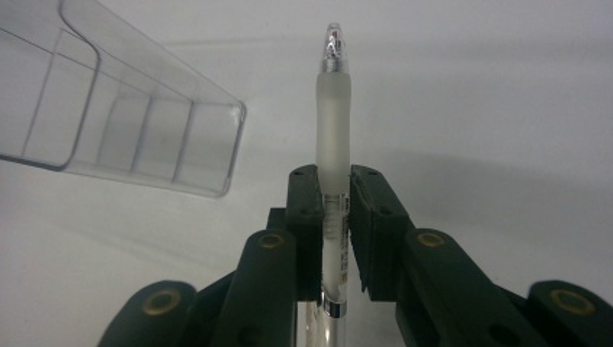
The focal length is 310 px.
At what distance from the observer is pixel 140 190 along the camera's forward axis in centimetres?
21.1

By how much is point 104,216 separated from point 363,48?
0.20 metres

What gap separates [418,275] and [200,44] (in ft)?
0.69

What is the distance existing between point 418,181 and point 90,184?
23.1cm

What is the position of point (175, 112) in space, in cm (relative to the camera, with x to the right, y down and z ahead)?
(-5.9, -2.8, 14.3)

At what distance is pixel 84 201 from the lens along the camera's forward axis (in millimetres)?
233

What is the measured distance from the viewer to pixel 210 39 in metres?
0.21

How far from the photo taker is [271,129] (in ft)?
0.59

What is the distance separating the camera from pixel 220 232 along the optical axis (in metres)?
0.18

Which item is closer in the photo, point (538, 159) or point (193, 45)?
point (538, 159)

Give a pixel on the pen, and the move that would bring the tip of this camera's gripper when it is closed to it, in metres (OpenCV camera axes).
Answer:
(333,109), offset (-0.002, -0.025, -0.030)

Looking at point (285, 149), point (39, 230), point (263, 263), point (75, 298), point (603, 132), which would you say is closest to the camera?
point (263, 263)

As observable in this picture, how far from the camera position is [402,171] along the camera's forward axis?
0.15 m

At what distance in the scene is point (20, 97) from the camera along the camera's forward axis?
160mm

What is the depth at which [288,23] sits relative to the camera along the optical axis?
0.616ft

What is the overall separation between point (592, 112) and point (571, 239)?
1.98 inches

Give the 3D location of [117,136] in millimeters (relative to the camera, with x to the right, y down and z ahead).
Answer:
(-70, -14, 117)

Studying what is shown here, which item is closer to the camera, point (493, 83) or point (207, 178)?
point (493, 83)
